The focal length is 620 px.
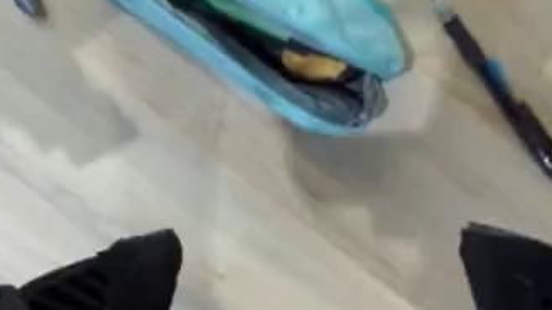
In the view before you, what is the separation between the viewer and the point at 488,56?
1.312 ft

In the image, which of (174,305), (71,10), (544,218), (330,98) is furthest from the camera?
(174,305)

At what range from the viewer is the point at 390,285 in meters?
0.442

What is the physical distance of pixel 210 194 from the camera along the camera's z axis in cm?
45.4

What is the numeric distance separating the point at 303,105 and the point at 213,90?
91 millimetres

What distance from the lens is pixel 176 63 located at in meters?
0.440

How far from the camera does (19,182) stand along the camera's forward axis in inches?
18.92

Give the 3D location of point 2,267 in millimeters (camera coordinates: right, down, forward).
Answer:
(-216, 90, 499)

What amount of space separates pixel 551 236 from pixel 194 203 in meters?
0.255

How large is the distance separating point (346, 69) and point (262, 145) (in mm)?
87

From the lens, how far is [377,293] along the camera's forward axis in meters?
0.446

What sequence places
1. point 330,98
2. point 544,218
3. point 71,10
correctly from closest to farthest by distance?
1. point 330,98
2. point 544,218
3. point 71,10

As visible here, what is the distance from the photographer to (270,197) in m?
0.446

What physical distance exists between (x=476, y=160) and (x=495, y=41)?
8.0cm

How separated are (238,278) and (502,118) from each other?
0.727 feet

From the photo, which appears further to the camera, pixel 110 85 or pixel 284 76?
pixel 110 85

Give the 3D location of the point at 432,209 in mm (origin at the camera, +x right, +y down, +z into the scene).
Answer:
(110, 38, 426)

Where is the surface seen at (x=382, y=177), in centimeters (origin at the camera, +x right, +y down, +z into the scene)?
(7.4, 1.6, 42.8)

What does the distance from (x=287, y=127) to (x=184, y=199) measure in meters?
0.095

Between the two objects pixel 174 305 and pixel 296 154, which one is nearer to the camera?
pixel 296 154

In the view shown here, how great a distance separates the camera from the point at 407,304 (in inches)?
17.43

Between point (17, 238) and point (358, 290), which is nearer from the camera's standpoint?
point (358, 290)

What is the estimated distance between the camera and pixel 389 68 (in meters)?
0.344
